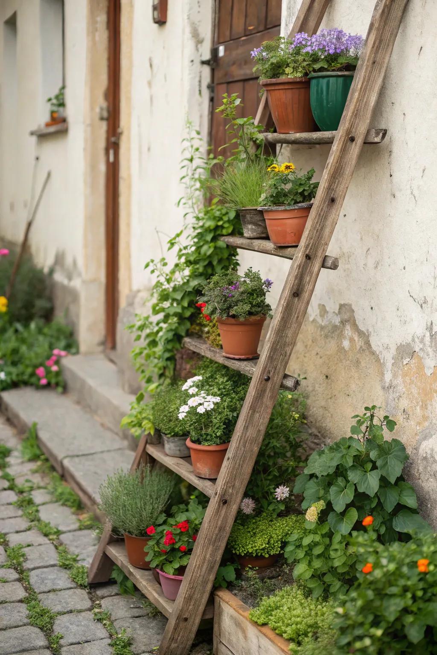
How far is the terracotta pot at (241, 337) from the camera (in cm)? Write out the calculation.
Edges: (217, 319), (265, 319)
Actual span: about 20.2 cm
Span in the image = 265 - 217 = 48 px
Focal length: about 700 px
Distance from the camera = focal length * actual span / span in the image = 700 * 20.2 / 48 = 294.6 cm
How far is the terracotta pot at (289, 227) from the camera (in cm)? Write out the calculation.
Edges: (260, 208), (311, 208)
Actual span: about 19.5 cm
Span in the image = 311 - 260 = 51 px
Distance from the camera = focal length * actual span / span in the image = 700 * 19.5 / 51 = 267.6 cm
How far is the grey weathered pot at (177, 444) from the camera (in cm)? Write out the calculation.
Edges: (163, 448), (188, 449)
Actual span: about 11.4 cm
Span in the image = sqrt((188 - 163)^2 + (449 - 448)^2) = 25 px
Distance from the camera = focal length * actual span / span in the image = 700 * 11.4 / 25 = 319.2 cm
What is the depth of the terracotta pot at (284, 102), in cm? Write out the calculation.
Edges: (284, 78), (291, 133)
Actual span: about 22.7 cm
Span in the image = sqrt((291 - 284)^2 + (133 - 78)^2) = 55 px
Distance from the camera = focal length * actual span / span in the image = 700 * 22.7 / 55 = 288.9 cm
